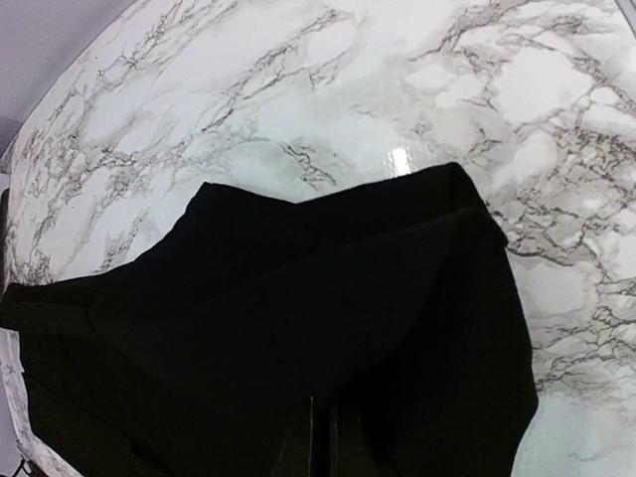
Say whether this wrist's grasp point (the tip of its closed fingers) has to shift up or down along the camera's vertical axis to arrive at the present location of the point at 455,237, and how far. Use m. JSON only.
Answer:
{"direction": "up", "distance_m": 0.051}

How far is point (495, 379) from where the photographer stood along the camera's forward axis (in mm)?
136

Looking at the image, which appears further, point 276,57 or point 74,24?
point 74,24

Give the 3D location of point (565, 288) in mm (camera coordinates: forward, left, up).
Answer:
(130, -121, -25)

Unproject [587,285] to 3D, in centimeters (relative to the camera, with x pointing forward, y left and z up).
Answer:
(12.5, -13.2, -2.4)

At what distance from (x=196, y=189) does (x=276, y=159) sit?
69 millimetres

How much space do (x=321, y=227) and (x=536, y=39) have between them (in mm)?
161

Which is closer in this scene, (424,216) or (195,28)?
(424,216)

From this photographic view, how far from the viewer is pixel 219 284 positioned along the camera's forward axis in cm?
20.4

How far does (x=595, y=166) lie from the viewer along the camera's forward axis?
124mm

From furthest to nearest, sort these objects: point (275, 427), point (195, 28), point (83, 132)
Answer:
1. point (83, 132)
2. point (195, 28)
3. point (275, 427)

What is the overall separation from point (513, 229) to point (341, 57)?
0.137 m

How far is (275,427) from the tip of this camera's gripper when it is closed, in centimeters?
12.6

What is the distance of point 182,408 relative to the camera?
0.235m

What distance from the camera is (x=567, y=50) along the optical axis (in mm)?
128

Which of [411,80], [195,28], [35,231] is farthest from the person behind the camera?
[35,231]

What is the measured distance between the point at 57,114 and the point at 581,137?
1.873 feet

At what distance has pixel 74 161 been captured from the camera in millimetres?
333

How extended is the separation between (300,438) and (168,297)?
0.176 meters

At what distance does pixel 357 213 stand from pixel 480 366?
0.322 ft

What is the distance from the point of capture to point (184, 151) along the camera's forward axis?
0.789 feet

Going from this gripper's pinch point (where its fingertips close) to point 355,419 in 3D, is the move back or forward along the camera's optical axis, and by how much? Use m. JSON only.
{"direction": "back", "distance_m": 0.017}

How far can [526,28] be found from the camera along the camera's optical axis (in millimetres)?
138

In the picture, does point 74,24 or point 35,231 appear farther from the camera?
point 35,231

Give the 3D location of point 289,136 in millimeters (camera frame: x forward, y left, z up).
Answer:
(200, 12, 60)

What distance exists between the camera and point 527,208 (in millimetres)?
141

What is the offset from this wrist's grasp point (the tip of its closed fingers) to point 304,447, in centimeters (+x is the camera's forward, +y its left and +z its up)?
(-2.7, 0.2, 0.5)
